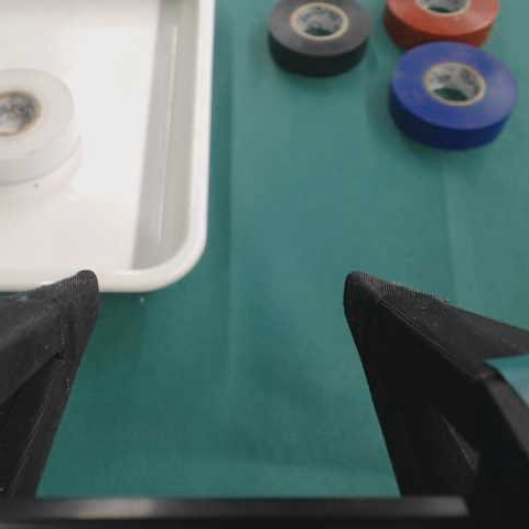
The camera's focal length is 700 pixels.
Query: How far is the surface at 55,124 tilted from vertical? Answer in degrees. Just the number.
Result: 86
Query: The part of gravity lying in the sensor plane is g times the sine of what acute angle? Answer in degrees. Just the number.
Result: 32
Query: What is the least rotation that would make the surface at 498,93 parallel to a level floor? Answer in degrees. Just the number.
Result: 2
